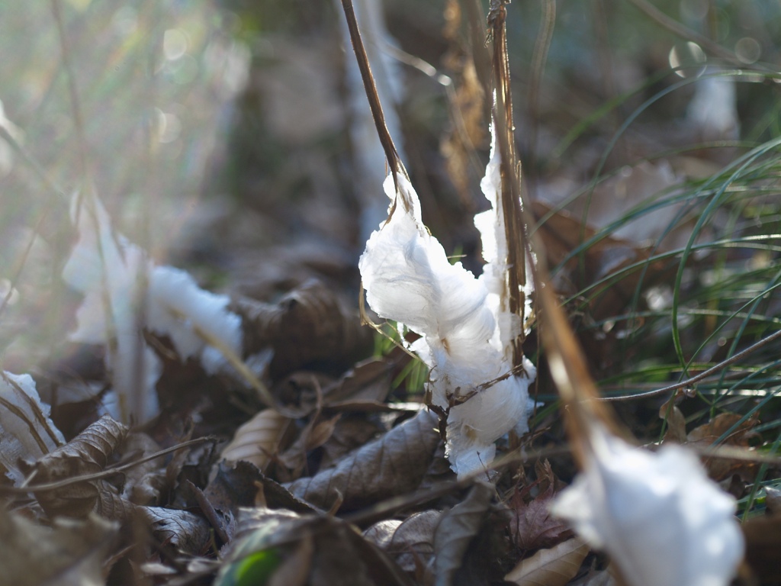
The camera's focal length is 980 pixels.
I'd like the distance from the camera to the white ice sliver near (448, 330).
Somewhere near 32.6 cm.
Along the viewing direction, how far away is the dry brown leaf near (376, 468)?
The depth is 38.2 cm.
